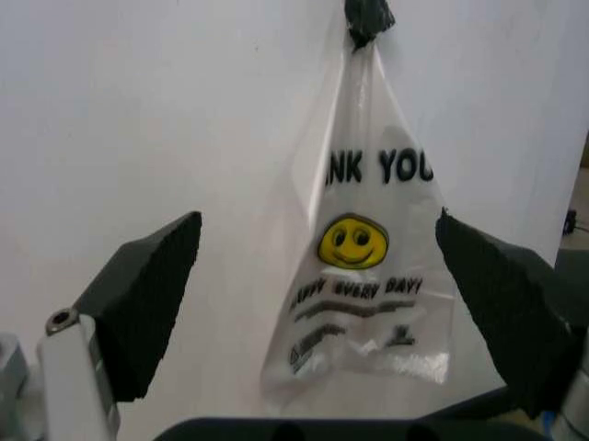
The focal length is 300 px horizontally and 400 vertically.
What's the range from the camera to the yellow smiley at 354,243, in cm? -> About 43.8 centimetres
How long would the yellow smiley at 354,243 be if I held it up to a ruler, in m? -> About 0.092 metres
